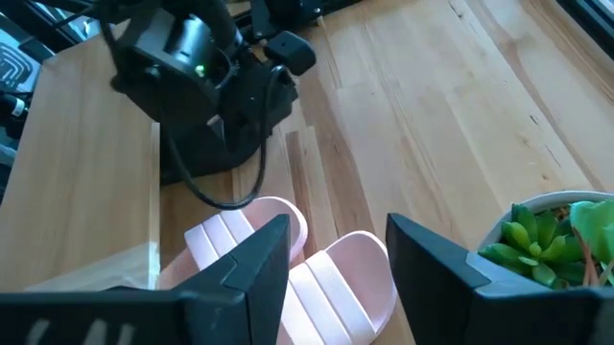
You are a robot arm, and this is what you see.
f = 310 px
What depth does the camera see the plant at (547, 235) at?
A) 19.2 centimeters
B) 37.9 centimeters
A

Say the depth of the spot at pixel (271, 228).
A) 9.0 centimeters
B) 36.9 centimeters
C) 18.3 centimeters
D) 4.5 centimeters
A

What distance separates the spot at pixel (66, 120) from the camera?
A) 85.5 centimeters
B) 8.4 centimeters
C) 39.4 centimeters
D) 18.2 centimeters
C

